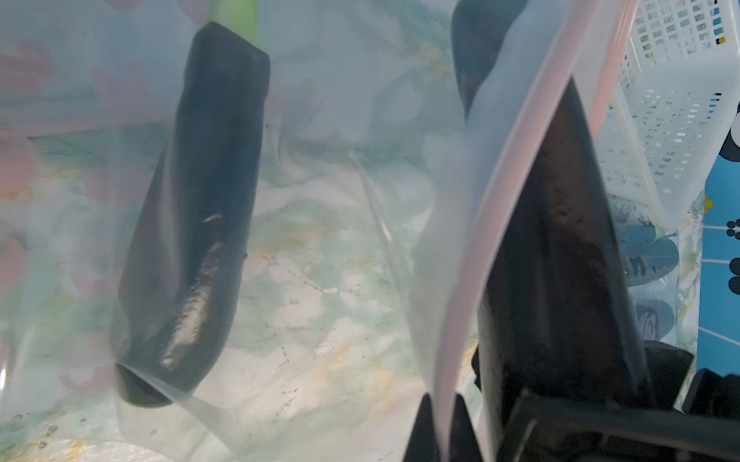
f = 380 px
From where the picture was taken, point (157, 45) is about 22 cm away.
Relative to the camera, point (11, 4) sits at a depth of 19 cm.
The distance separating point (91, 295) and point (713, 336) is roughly 85 cm.
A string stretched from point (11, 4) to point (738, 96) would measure 59 cm.
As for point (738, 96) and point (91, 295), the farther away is point (738, 96).
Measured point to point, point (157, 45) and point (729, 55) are 55 cm apart.
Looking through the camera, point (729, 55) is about 36 cm away.
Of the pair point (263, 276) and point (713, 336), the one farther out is point (713, 336).
